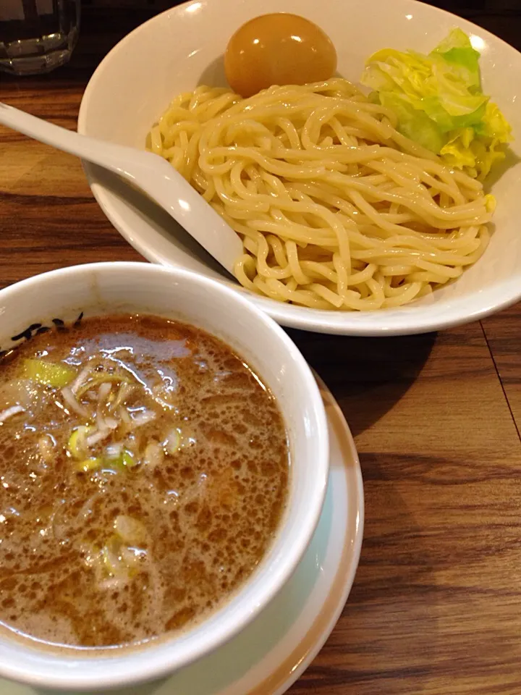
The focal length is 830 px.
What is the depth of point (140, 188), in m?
0.36
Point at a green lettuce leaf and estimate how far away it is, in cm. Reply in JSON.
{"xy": [441, 103], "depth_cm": 39.5}
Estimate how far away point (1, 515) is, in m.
0.27
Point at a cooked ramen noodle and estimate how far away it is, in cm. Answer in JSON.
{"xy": [324, 194], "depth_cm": 39.7}
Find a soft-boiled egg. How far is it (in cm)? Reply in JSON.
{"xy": [278, 54], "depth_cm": 40.9}
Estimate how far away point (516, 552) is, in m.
0.32
